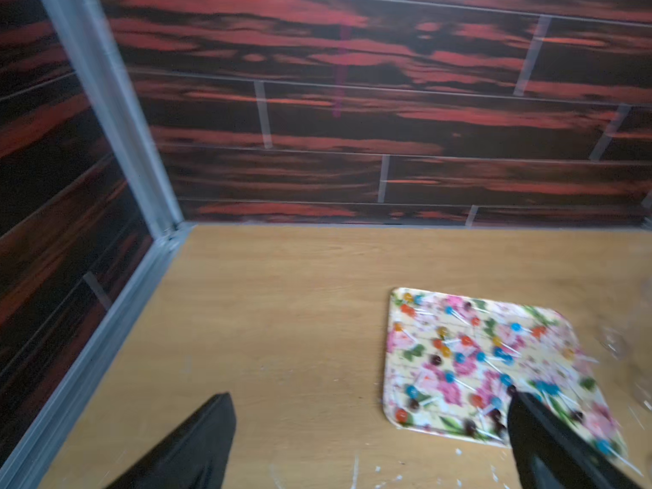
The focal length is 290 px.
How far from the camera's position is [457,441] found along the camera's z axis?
324mm

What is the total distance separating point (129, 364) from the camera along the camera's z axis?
16.66 inches

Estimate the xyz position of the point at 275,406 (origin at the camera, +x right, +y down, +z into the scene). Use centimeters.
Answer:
(-6.1, 19.1, 37.0)

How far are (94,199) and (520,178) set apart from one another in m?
0.794

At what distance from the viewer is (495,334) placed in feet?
1.374

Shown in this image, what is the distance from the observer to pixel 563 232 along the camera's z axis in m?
0.607

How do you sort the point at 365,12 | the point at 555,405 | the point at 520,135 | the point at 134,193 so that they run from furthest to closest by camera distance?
the point at 134,193 → the point at 520,135 → the point at 365,12 → the point at 555,405

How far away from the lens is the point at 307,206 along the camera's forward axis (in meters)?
0.624

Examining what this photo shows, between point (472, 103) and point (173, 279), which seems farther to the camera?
point (173, 279)

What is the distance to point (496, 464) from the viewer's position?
0.997 feet

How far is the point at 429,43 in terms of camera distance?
0.433 meters

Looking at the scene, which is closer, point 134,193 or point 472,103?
point 472,103

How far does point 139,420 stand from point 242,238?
1.052ft

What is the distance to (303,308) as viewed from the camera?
0.479 m

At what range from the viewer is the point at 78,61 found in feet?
1.563

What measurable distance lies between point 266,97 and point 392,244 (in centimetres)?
34.2

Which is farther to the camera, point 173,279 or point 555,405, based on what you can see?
point 173,279

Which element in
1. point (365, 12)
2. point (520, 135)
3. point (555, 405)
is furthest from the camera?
point (520, 135)

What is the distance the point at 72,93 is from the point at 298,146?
12.93 inches

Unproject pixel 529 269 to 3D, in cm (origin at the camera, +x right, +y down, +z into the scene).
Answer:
(40.9, 4.8, 52.3)

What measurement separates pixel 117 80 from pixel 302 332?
1.528 ft

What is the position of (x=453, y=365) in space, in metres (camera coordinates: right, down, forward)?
(0.185, 0.163, 0.389)

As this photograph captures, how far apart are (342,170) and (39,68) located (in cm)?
43.6
